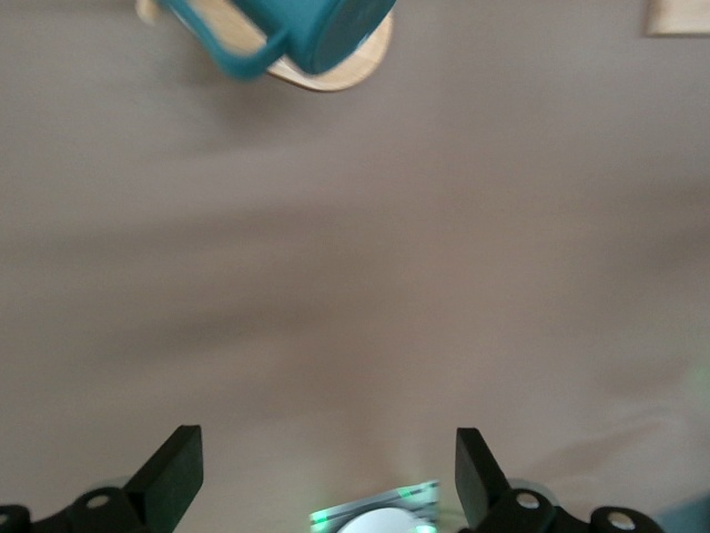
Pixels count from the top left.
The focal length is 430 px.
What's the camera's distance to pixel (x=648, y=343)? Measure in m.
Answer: 0.70
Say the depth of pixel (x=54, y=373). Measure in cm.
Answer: 46
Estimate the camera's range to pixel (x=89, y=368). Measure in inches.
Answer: 18
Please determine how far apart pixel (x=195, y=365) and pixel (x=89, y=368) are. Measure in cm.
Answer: 11
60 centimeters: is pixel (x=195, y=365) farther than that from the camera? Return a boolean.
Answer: false
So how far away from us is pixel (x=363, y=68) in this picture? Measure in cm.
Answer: 45
